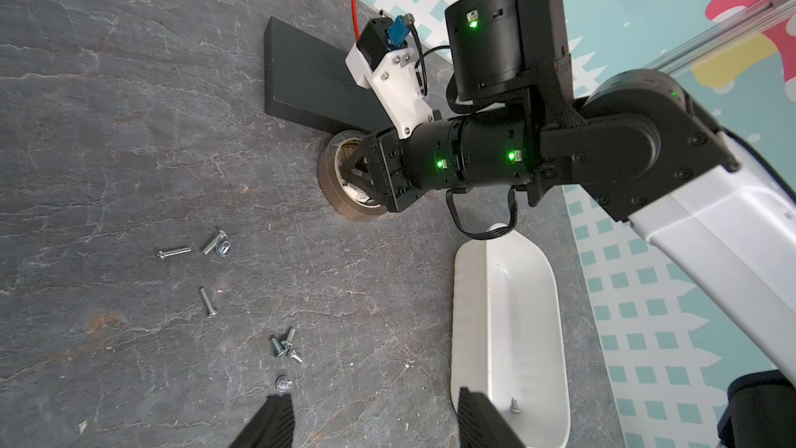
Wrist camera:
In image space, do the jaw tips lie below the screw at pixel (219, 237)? Yes.
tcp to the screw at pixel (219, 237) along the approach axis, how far 17.6 cm.
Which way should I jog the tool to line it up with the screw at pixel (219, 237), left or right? Left.
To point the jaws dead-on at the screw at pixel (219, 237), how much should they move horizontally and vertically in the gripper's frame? 12.7 cm left; 3.5 cm down.
